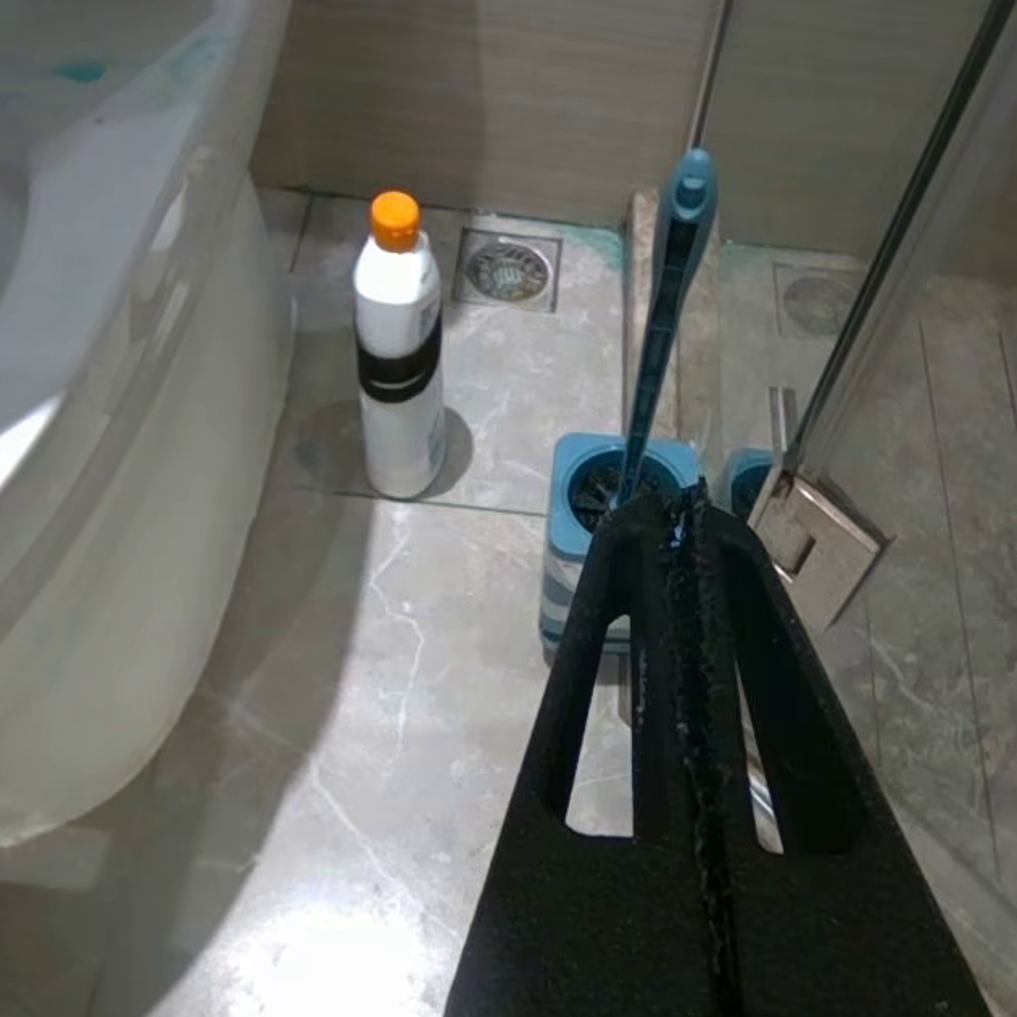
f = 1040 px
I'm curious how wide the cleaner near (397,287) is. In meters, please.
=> 0.062 meters.
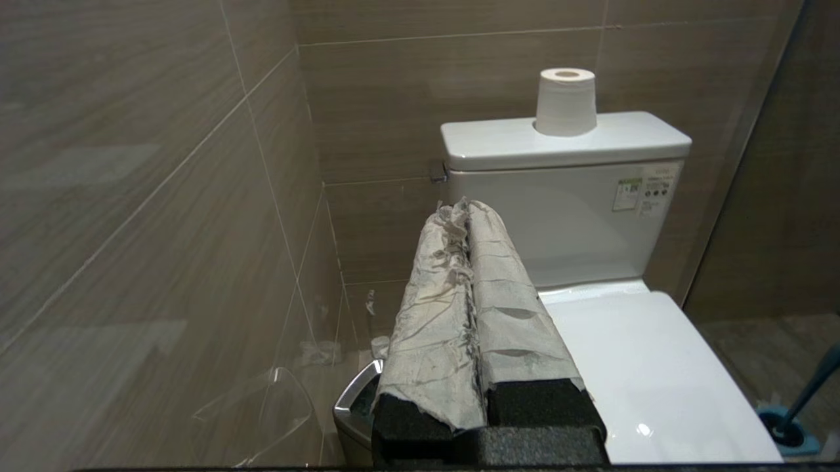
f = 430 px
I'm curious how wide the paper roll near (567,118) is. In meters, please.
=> 0.106 meters.
